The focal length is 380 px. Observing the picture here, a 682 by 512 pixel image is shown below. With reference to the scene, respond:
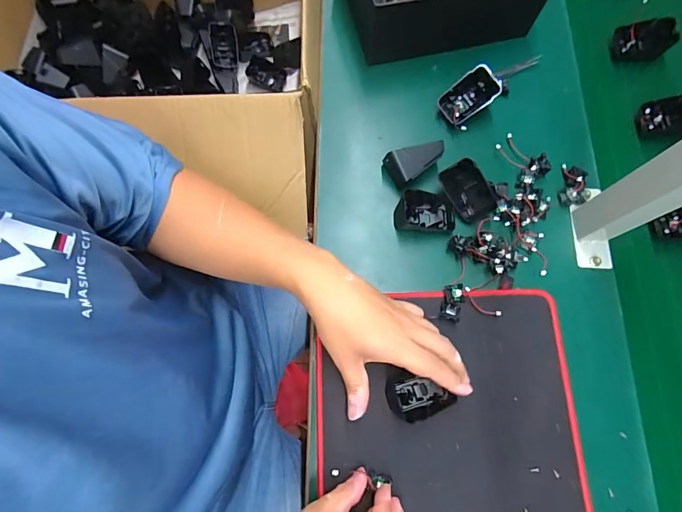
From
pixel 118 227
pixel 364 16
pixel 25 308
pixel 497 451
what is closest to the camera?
pixel 25 308

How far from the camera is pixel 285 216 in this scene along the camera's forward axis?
48.4cm

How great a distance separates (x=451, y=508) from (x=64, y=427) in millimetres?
345

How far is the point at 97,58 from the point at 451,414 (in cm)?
72.5

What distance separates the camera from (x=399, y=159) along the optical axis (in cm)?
44.7

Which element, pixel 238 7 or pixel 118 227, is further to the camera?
pixel 238 7

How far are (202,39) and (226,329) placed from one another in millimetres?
513

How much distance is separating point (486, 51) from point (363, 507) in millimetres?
574

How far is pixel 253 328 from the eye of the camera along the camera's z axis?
1.806 ft

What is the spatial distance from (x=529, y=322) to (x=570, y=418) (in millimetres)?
103

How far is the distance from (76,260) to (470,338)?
0.37 metres

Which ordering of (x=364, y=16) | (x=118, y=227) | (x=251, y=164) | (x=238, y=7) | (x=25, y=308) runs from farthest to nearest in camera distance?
(x=238, y=7), (x=364, y=16), (x=251, y=164), (x=118, y=227), (x=25, y=308)

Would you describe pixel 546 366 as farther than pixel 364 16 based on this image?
No

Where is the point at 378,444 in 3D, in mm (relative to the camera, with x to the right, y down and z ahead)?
(38, 191, 389)

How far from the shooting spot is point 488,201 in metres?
0.46

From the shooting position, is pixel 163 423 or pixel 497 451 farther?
pixel 497 451

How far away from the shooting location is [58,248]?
24.4 cm

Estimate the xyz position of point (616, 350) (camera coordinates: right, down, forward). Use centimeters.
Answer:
(30.3, 10.4, 42.2)

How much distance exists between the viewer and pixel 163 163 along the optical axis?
1.233 ft

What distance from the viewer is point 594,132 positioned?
0.78 meters

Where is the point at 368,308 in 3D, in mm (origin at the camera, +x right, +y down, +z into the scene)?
(26, 49, 359)

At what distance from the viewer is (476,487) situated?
0.38 metres

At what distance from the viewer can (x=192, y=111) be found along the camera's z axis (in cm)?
43.7
